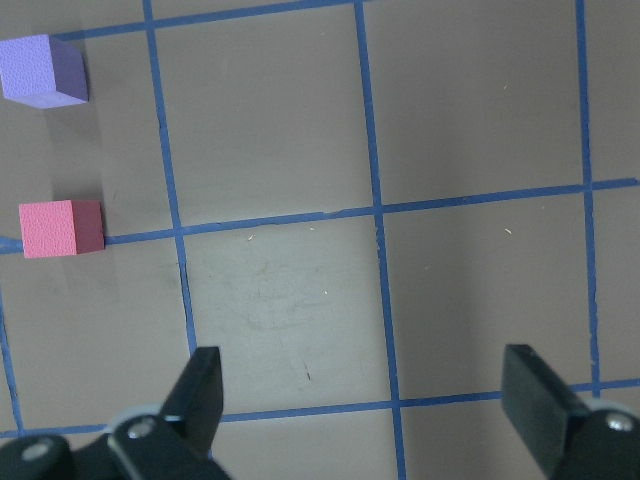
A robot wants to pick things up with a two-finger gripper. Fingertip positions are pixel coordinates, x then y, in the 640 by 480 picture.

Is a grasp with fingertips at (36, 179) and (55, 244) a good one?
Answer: No

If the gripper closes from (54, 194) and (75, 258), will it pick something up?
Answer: Yes

